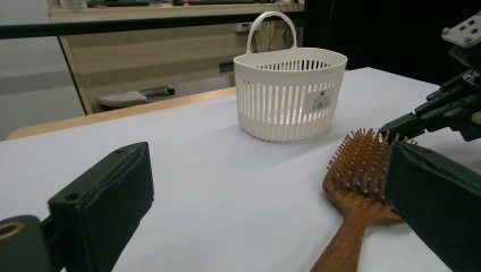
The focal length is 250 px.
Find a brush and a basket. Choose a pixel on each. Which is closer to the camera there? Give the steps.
Brush: at (356, 193), depth ≈ 22.6 cm
Basket: at (289, 93), depth ≈ 29.6 cm
Depths: 22.6 < 29.6
Answer: brush
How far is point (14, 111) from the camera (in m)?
1.111
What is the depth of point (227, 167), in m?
0.292
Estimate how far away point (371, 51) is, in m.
1.119
